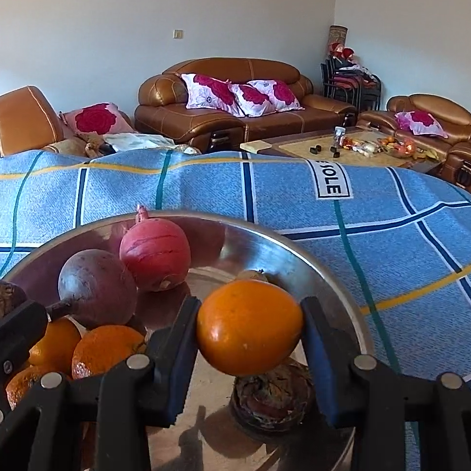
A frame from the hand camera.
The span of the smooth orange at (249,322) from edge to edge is 0.04m.
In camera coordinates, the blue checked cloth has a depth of 0.19m.
